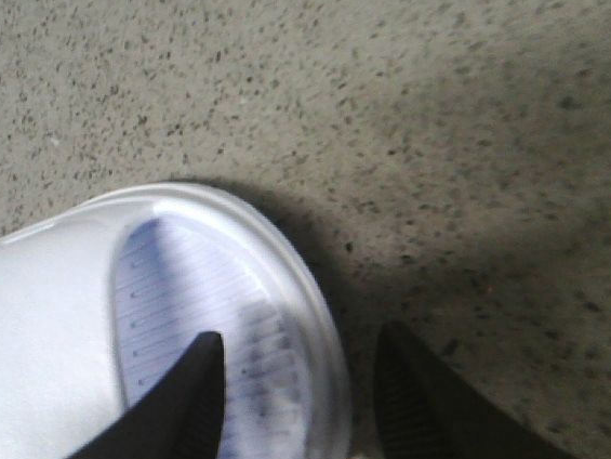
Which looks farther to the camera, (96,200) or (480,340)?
(96,200)

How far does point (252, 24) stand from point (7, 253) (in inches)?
4.00

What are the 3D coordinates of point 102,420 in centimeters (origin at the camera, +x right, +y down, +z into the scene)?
(-4.6, 4.3, 12.2)

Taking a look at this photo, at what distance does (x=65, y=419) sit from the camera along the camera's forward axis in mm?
123

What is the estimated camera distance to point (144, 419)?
0.260 feet

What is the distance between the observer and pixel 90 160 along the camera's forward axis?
0.619 feet

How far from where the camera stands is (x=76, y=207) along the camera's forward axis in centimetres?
18.6

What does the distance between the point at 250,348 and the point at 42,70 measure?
0.474 ft

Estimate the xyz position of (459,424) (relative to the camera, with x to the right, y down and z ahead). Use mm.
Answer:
(21, 27, 75)

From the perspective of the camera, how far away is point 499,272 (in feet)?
0.447

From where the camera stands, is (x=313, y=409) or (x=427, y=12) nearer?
(x=313, y=409)

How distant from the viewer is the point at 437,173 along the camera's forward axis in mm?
145

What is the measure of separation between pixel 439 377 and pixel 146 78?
5.76 inches

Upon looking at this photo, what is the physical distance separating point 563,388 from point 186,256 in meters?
0.100

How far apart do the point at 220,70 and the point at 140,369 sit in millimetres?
97

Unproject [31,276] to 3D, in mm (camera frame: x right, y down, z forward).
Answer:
(-70, 12, 136)

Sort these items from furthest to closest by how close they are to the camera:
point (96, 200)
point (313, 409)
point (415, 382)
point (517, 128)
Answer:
point (96, 200)
point (517, 128)
point (313, 409)
point (415, 382)

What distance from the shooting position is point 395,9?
157 millimetres

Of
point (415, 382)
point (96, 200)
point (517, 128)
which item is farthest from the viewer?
point (96, 200)

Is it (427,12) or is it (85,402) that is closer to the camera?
(85,402)

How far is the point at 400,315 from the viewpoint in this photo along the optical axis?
0.144 meters

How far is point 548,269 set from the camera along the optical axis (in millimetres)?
132

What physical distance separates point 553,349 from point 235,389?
0.257 feet
